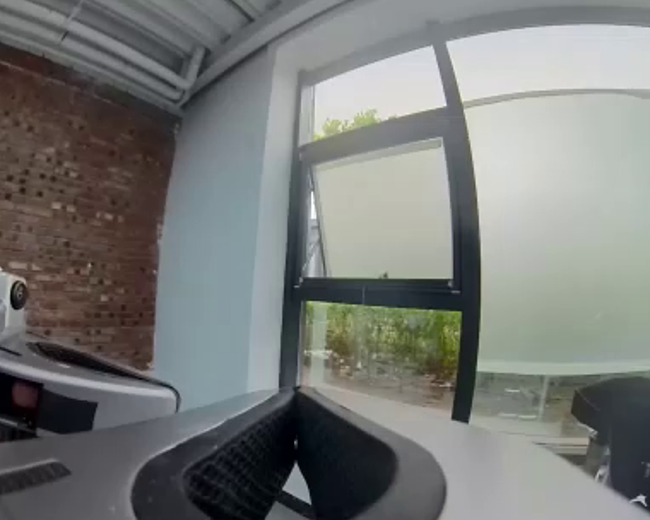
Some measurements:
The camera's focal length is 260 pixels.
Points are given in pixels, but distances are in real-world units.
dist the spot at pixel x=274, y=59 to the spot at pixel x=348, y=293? approximately 58.9 inches
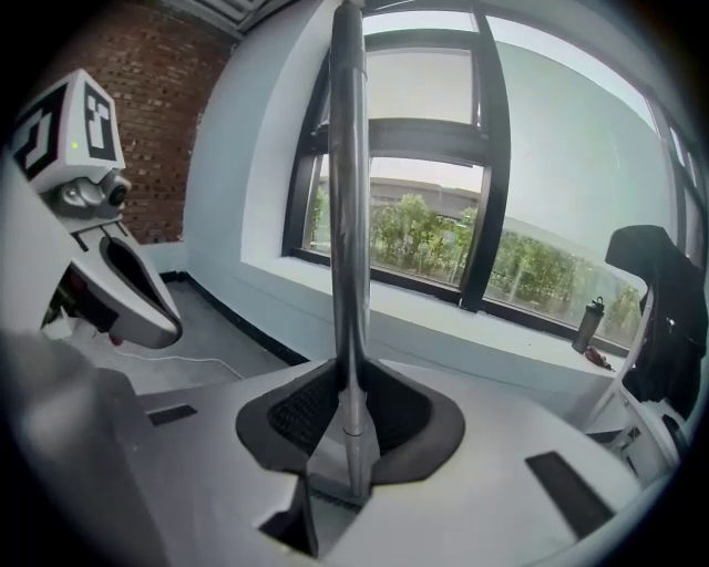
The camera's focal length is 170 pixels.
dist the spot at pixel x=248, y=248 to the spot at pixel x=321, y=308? approximately 18.2 inches
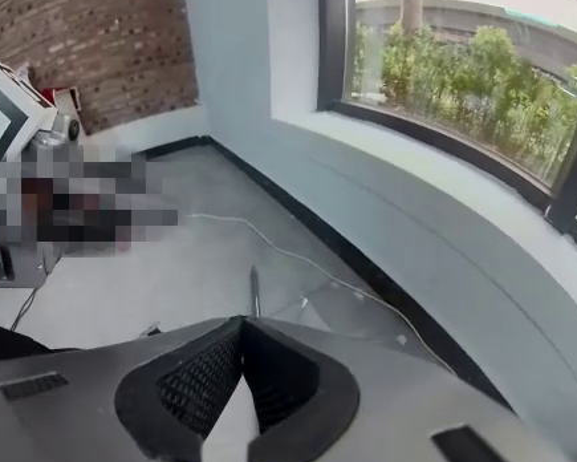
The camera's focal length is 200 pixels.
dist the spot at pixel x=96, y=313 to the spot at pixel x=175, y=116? approximately 60.4 inches
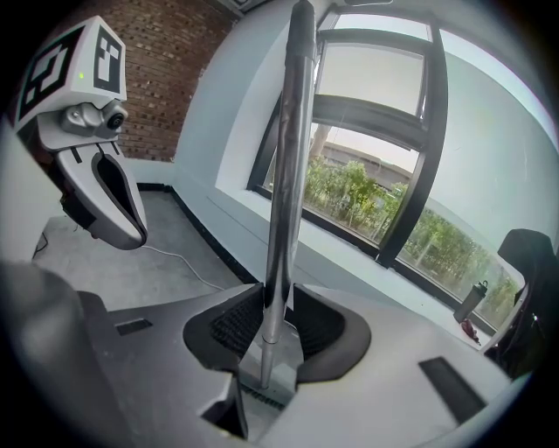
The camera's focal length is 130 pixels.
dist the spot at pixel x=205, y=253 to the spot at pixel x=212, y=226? approximately 6.7 inches
